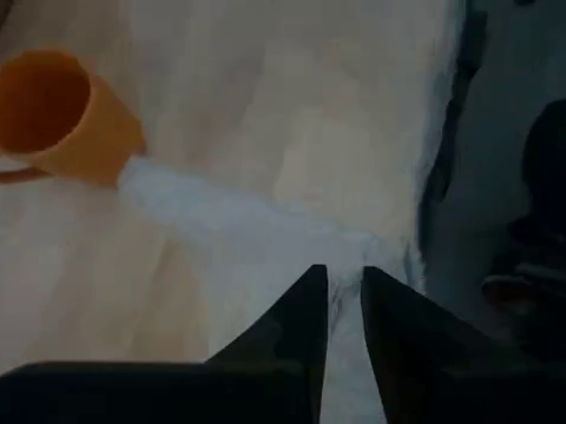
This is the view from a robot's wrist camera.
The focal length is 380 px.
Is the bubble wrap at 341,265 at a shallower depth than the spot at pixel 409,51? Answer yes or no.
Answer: yes
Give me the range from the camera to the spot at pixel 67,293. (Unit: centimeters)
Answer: 33.3 cm
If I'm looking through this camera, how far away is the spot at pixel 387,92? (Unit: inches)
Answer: 13.2 in
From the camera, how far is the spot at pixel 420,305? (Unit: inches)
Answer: 3.0 in
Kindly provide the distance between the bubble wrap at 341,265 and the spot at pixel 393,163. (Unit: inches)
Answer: 3.8 in
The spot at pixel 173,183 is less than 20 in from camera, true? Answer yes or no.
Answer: yes
